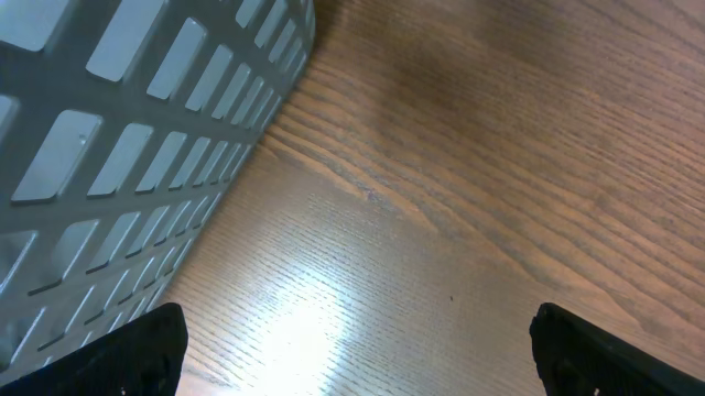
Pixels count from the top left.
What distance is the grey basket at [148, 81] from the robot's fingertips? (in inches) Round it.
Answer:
~4 inches
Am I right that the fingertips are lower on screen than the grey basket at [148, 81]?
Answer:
yes
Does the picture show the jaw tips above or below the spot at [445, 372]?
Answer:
above
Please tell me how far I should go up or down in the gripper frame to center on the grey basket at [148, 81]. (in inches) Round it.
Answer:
2 inches up
